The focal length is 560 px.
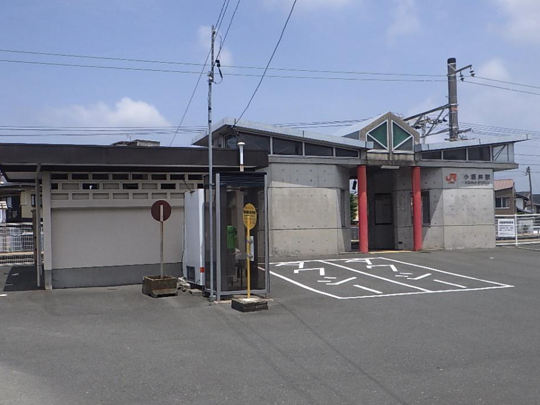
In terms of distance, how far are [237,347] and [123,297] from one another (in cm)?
572

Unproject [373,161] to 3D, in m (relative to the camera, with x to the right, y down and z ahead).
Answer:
(4.16, -1.66, 22.54)

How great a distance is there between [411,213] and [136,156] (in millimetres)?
13836

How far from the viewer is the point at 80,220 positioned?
1478 cm

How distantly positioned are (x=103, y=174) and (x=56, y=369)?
8890 mm

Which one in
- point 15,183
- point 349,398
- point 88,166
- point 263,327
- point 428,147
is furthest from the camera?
point 428,147

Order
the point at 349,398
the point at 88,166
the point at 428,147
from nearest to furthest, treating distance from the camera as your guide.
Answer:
1. the point at 349,398
2. the point at 88,166
3. the point at 428,147

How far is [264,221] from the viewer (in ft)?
41.4

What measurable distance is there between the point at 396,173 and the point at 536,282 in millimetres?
11049

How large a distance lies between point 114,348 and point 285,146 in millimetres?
14132

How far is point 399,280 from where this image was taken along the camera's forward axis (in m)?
15.1

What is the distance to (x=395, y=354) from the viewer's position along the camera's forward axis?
7422 mm

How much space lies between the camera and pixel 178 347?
7995 mm

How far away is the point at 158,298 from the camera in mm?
12647

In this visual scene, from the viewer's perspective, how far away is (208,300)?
40.2ft

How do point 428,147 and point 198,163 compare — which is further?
point 428,147

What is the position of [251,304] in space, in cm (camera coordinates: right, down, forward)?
(-37, 201, 1088)

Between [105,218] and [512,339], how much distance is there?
10639 millimetres

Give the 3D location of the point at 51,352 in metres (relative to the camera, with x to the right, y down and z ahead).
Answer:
(-3.06, 2.10, 7.74)

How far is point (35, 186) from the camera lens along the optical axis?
17112 mm

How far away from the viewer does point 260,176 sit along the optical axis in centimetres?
1245

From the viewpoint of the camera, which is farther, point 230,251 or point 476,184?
point 476,184

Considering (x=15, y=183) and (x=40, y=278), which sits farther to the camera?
(x=15, y=183)
